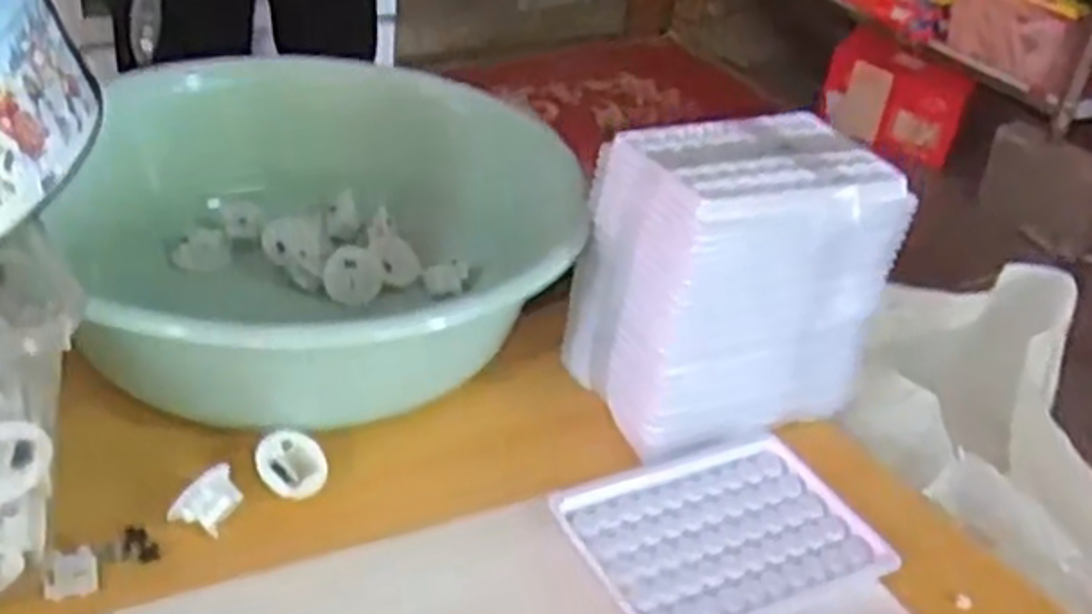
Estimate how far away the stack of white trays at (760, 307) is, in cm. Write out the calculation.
Opposite edges: (572, 280), (886, 280)
Actual size ≈ 16.1 cm
Apparent size = 886 - 572 = 314 px
Focal length ≈ 1120 px
Depth = focal length × actual size / apparent size = 1120 × 16.1 / 314 = 57.4 cm
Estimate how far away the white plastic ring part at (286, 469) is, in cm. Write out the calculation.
Opposite edges: (255, 464), (328, 464)
Actual size ≈ 3.3 cm
Apparent size = 328 - 255 = 73 px
Depth = focal length × actual size / apparent size = 1120 × 3.3 / 73 = 50.6 cm
